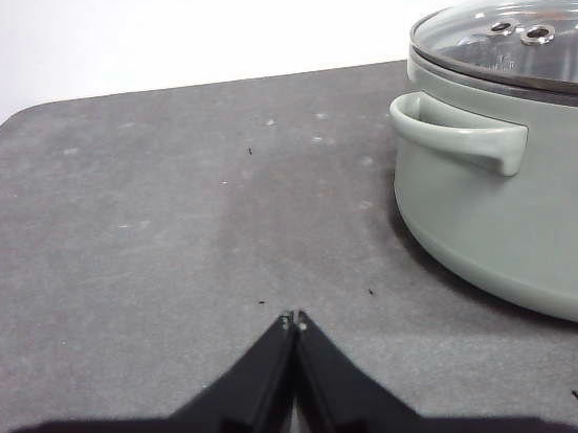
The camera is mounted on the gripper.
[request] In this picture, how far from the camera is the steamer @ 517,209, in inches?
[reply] 9.2 in.
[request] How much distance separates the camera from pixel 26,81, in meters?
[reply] About 0.720 m from the camera.
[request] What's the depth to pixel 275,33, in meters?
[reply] 0.741 m or so.
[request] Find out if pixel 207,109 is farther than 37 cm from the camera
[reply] Yep
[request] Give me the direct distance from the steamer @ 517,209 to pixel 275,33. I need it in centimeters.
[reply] 59.3 cm or so.
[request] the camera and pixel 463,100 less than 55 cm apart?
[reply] Yep
